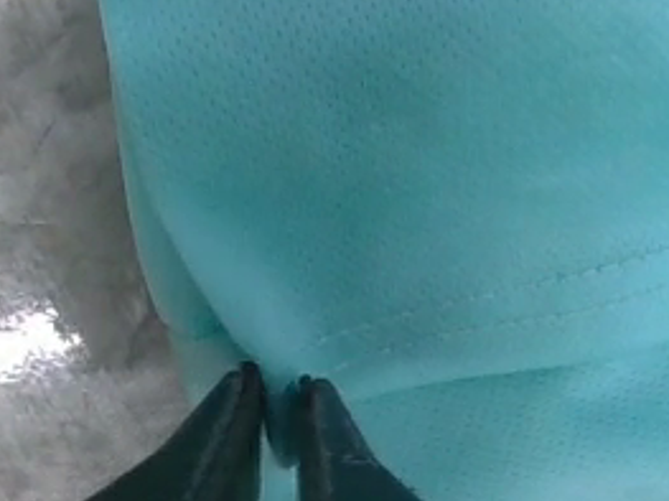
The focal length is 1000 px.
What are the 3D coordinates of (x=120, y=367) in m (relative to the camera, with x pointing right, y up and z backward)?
(-0.035, -0.019, -0.160)

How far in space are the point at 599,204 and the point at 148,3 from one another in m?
0.074

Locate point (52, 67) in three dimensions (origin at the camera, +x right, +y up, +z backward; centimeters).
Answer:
(-4.0, 2.6, -14.1)

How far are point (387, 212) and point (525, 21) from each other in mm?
34

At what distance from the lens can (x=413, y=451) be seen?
6.76 inches

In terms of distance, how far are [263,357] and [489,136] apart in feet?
0.161

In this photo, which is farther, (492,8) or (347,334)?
(347,334)

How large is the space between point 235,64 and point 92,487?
0.078 metres

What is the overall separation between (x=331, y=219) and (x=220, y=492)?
0.205 feet

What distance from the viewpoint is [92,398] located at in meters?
0.162

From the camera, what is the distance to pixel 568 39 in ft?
0.463

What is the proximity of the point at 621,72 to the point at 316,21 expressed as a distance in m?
0.044

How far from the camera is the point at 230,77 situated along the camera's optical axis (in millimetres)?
138

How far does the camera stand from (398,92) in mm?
143

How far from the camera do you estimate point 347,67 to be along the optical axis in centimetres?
14.0

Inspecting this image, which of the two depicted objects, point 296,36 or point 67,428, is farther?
point 67,428

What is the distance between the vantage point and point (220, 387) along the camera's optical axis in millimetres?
133

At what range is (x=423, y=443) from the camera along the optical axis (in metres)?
0.171

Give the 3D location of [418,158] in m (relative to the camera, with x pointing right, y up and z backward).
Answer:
(0.012, 0.013, -0.148)

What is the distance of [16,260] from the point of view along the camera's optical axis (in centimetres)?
15.1

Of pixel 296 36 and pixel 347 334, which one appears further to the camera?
pixel 347 334
